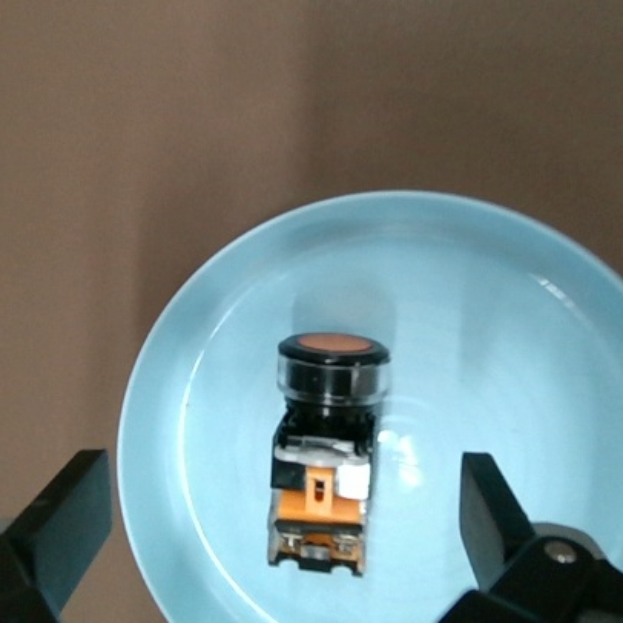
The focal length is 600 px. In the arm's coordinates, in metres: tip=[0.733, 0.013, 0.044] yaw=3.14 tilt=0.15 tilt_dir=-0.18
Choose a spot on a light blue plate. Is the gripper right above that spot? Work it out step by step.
Light blue plate: pixel (531, 361)
Spot straight below the gripper: (293, 472)
Offset right in the picture ≈ 0.072 m
Offset up in the picture ≈ 0.027 m
Picture right, in the arm's axes = (cos(yaw), sin(yaw)) = (cos(3.14), sin(3.14)) = (-1.000, 0.002)
Picture up, in the arm's axes = (-sin(yaw), cos(yaw)) = (-0.002, -1.000)
Move = offset right × picture right + offset up × picture up = 0.072 × (-1.000, 0.002) + 0.027 × (-0.002, -1.000) = (-0.072, -0.027) m
Target = tip + move = (0.733, 0.013) + (-0.072, -0.027) = (0.661, -0.014) m
Length of the move = √((-0.072)² + (-0.027)²) = 0.077 m
Lined up (within 0.02 m)? 0.077 ≥ 0.02, so no
